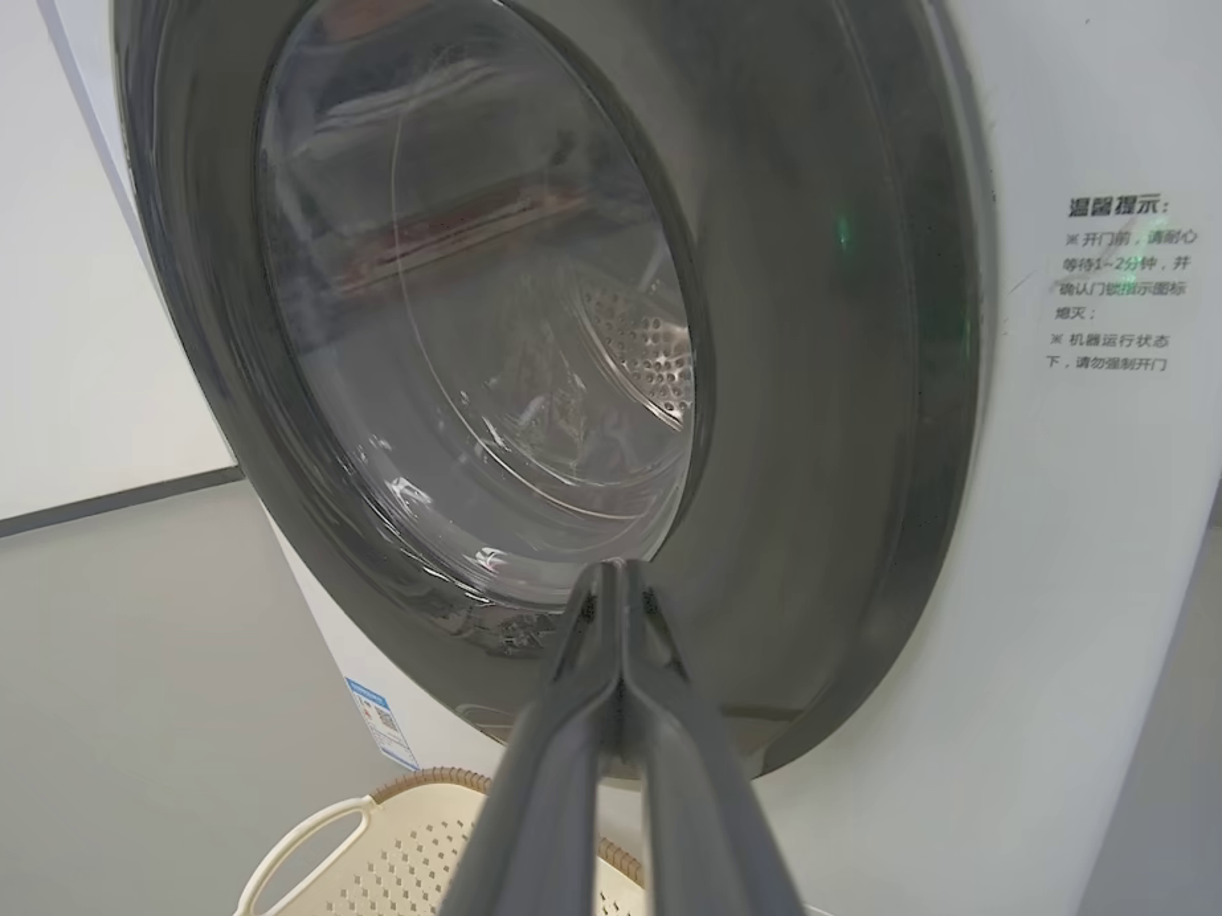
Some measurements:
Question: What depth would a depth sensor at the camera report for the washing machine? Roughly is fine. Don't use digits.
Answer: nineteen centimetres

Question: Say the depth of the Chinese notice at (1124,273). Roughly is fine. Don't use digits.
Answer: sixteen centimetres

Question: The Chinese notice at (1124,273) — real length? Roughly is fine. Don't use digits.
Answer: four centimetres

